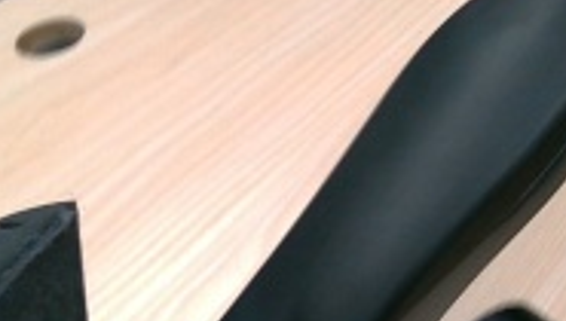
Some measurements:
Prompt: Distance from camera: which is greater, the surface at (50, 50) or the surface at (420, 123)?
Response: surface at (50, 50)

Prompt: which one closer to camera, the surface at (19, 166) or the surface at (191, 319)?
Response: surface at (191, 319)

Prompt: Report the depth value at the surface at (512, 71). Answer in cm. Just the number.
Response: 11.9

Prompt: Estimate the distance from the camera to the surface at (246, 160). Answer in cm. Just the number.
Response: 37.0

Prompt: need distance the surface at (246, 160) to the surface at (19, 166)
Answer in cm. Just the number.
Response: 13.1

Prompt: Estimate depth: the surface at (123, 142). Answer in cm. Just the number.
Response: 39.1

